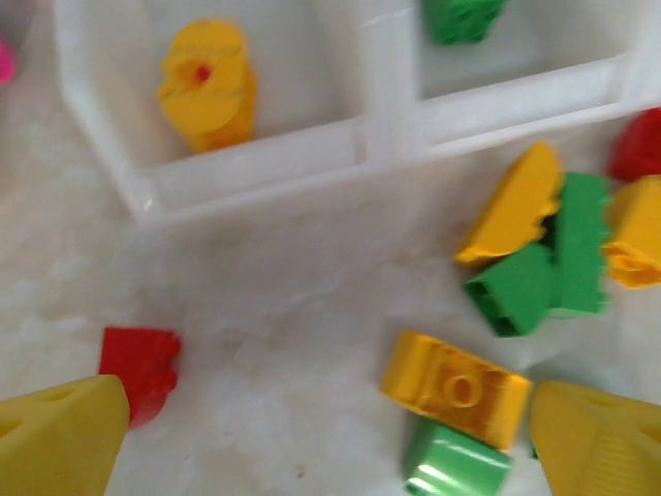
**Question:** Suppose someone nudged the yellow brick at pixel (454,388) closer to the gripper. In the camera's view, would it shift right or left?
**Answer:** left

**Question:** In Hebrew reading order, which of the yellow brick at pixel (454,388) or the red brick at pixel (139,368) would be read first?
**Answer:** the yellow brick

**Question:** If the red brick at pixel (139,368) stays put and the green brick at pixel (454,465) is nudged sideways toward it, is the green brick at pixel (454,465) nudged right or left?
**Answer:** left

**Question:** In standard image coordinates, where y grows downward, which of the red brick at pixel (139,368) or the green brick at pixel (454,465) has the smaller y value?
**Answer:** the red brick

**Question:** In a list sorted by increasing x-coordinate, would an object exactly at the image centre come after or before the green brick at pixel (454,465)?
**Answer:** before

